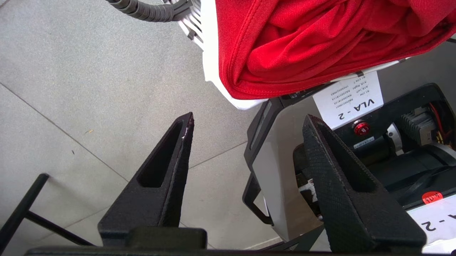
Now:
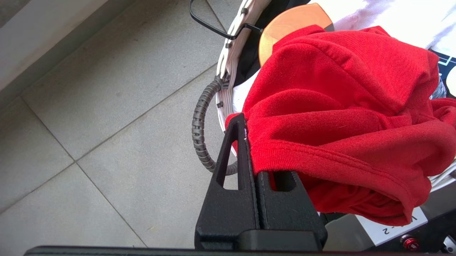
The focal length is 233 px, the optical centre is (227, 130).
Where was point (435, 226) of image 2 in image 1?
[388, 110]
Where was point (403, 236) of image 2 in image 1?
[356, 121]
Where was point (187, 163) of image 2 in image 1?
[120, 51]
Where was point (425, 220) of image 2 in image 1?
[381, 104]
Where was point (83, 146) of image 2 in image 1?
out of view
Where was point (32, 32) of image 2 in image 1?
out of view
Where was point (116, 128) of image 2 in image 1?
out of view
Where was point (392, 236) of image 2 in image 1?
[346, 121]
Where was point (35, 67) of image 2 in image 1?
out of view
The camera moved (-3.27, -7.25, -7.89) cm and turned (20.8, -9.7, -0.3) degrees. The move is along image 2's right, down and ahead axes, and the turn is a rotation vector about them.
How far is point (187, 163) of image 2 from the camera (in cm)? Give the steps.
Match in image 1: (120, 51)
Lens distortion: small
Without the rotation = (120, 51) rotated by (-20.8, 9.7, 0.3) degrees = (169, 140)
Shift in y = 140 - 163 = -23 px
Pixels from centre = 140 - 130 = 10 px
Depth = (focal length * move down - pixels from centre * move ahead) / shift = (233 * (-7.25) - 10 * (-7.89)) / (-23) = (-1689.25 - (-78.9)) / (-23) = -1610.35 / (-23) = 70.0 cm
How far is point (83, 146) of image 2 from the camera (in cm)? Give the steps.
Match in image 1: out of view, so can't triangulate
Depth ~ 68.7 cm
